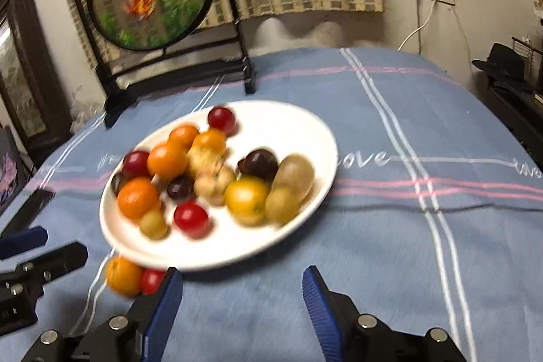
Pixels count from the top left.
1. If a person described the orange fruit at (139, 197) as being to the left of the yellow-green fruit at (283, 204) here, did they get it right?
Yes
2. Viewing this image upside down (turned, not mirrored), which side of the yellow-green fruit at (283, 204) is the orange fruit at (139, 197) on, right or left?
Right
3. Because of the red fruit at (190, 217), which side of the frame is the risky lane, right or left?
Left
